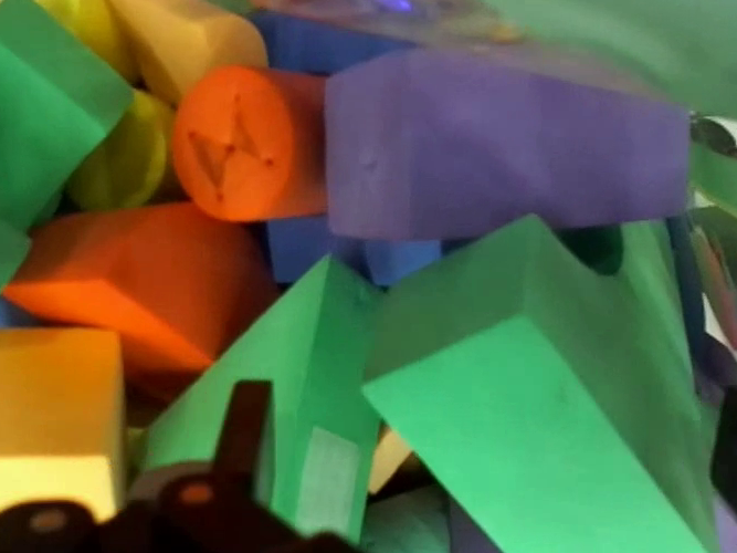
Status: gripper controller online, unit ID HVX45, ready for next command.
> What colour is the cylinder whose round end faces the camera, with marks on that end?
Orange
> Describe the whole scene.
A jumble of colourful toy blocks in various shapes is piled closely together and seen from close up. Dark parts of what looks like a gripper show at the lower left and right edges, and some translucent material crosses the top.
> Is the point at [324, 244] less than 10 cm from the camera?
no
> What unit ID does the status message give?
HVX45
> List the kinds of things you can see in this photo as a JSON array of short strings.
["green blocks", "purple block", "orange blocks", "yellow blocks", "blue blocks", "dark gripper parts"]
